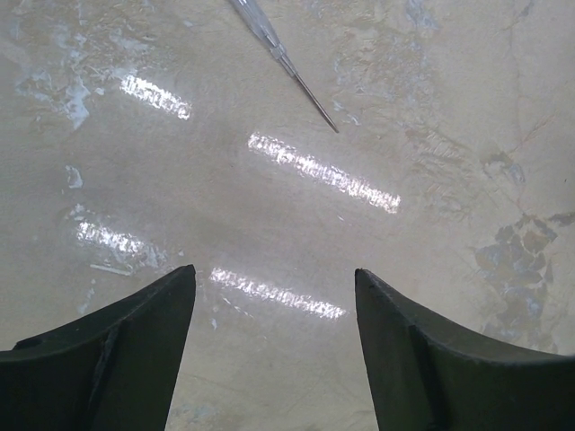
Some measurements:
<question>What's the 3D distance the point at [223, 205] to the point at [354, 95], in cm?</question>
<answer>approx. 13 centimetres</answer>
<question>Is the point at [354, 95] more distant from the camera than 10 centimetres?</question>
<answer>yes</answer>
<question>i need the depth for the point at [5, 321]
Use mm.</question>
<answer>approx. 225 millimetres</answer>
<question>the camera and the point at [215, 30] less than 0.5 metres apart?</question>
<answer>yes</answer>
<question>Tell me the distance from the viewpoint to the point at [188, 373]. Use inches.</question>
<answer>approx. 10 inches</answer>
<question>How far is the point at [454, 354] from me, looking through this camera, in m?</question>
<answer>approx. 0.06 metres</answer>
